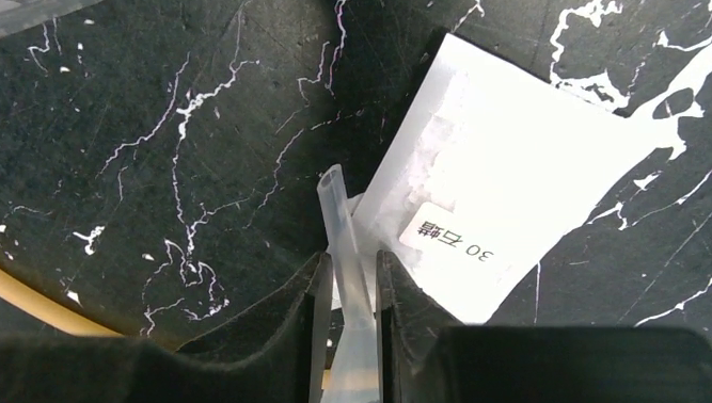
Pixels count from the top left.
Q: Which one is closer up, point (460, 51) or point (144, 111)?
A: That's point (460, 51).
Q: What's the 3D distance the dark marbled table at pixel (189, 106) to point (404, 76)?
A: Around 0.059 meters, point to point.
Q: How far does the camera sit from the dark marbled table at pixel (189, 106)?
A: That's 0.128 meters.
